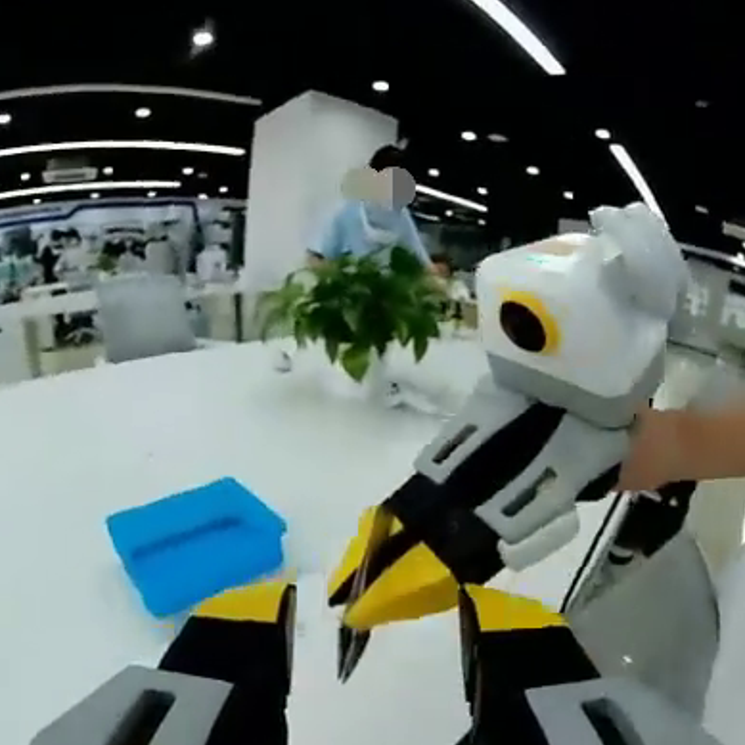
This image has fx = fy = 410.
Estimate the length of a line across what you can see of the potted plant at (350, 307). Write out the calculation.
Physical span ≈ 23.3 cm
Endpoints: (336, 262), (371, 369)
Span in the image = √((371 − 336)² + (369 − 262)²) = 113 px
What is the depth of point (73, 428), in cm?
59.7
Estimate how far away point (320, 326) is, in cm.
79.7
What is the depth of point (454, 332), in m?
1.722
